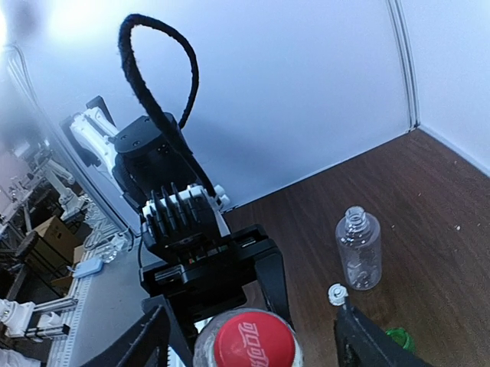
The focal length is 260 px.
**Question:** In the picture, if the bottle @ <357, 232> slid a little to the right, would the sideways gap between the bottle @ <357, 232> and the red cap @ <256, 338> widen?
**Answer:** yes

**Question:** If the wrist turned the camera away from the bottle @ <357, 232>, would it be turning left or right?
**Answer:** left

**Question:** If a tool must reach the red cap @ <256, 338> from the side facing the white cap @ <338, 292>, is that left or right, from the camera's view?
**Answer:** right

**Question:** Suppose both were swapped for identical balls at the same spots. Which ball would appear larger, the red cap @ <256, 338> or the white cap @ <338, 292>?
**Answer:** the red cap

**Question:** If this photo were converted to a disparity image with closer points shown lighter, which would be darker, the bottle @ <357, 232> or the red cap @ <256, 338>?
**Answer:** the bottle

